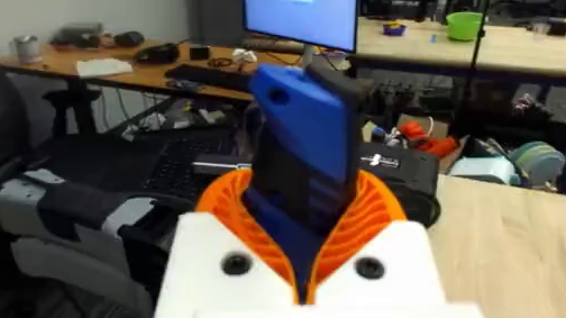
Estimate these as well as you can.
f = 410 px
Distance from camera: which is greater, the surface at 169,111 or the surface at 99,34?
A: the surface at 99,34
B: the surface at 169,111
B: the surface at 169,111

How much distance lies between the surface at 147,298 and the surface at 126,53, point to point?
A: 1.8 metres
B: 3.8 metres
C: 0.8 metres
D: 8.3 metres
A: 1.8 metres

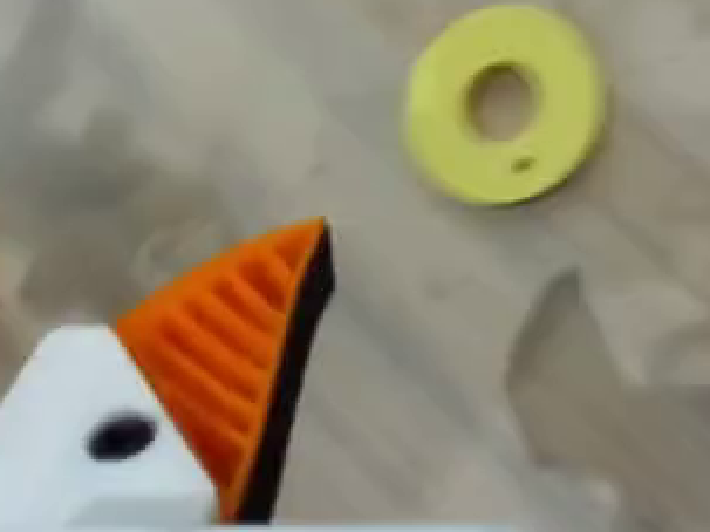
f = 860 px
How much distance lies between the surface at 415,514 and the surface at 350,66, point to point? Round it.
0.2 metres.

